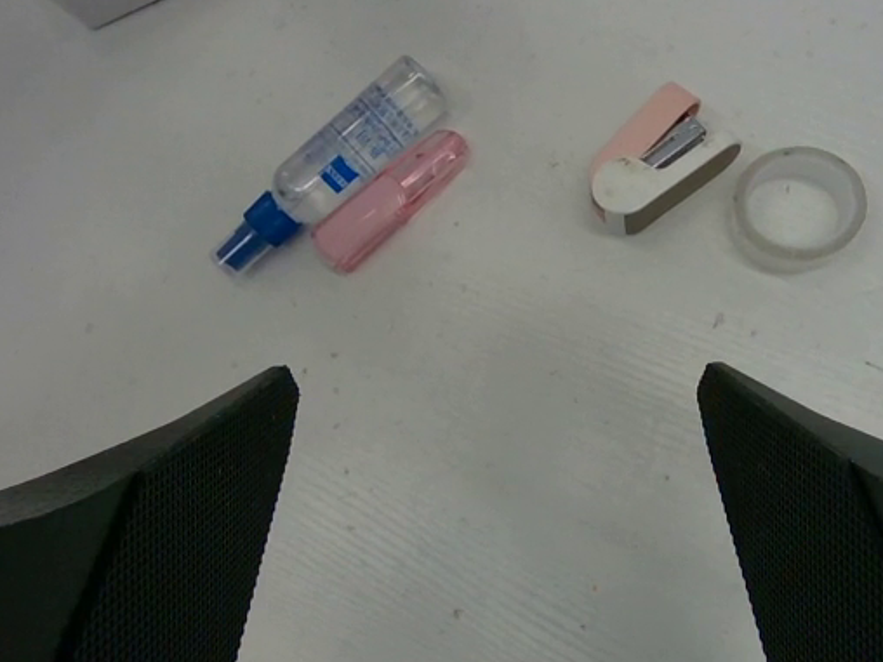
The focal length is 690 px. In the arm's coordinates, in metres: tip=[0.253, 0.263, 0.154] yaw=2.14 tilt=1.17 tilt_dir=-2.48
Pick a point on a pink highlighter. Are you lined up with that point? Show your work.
Pink highlighter: at (414, 179)
Where the gripper would land if lowered straight down: (573, 424)
Error right in the image ≈ -0.069 m
Error up in the image ≈ 0.111 m
Image right, in the arm's axes = (cos(yaw), sin(yaw)) = (cos(2.14), sin(2.14)) = (-0.539, 0.842)
Image up, in the arm's axes = (-sin(yaw), cos(yaw)) = (-0.842, -0.539)
Move = error right × image right + error up × image up = -0.069 × (-0.539, 0.842) + 0.111 × (-0.842, -0.539) = (-0.056, -0.118) m
New position = tip + move = (0.253, 0.263) + (-0.056, -0.118) = (0.197, 0.145) m
Distance to move = √((-0.056)² + (-0.118)²) = 0.131 m
Lined up (within 0.02 m)? 0.131 ≥ 0.02, so no
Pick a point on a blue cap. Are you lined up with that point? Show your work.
Blue cap: at (268, 225)
Where the gripper would land if lowered straight down: (573, 424)
Error right in the image ≈ -0.134 m
Error up in the image ≈ 0.089 m
Image right, in the arm's axes = (cos(yaw), sin(yaw)) = (cos(2.14), sin(2.14)) = (-0.539, 0.842)
Image up, in the arm's axes = (-sin(yaw), cos(yaw)) = (-0.842, -0.539)
Move = error right × image right + error up × image up = -0.134 × (-0.539, 0.842) + 0.089 × (-0.842, -0.539) = (-0.003, -0.161) m
New position = tip + move = (0.253, 0.263) + (-0.003, -0.161) = (0.250, 0.102) m
Distance to move = √((-0.003)² + (-0.161)²) = 0.161 m
Lined up (within 0.02 m)? 0.161 ≥ 0.02, so no
